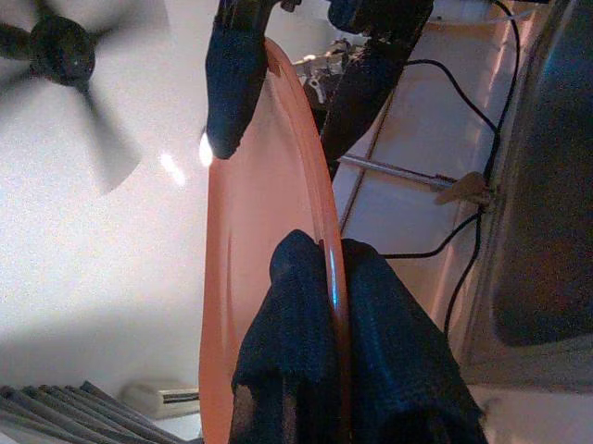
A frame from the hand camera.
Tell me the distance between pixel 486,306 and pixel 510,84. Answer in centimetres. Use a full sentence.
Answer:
The vector from pixel 486,306 to pixel 510,84 has a length of 43.8cm.
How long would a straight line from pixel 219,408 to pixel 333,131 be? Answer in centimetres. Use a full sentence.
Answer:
Between pixel 219,408 and pixel 333,131, the distance is 18.9cm.
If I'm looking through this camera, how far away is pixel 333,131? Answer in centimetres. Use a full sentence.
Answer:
The distance between the lens and pixel 333,131 is 19.1cm.
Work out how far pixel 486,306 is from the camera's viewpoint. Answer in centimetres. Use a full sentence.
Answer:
Pixel 486,306 appears at a camera distance of 43.7cm.
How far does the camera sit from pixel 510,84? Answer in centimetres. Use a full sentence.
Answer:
Judging by eye, pixel 510,84 is 65.7cm from the camera.
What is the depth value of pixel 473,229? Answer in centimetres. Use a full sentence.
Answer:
Pixel 473,229 has a depth from the camera of 56.4cm.
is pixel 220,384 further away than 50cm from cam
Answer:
no
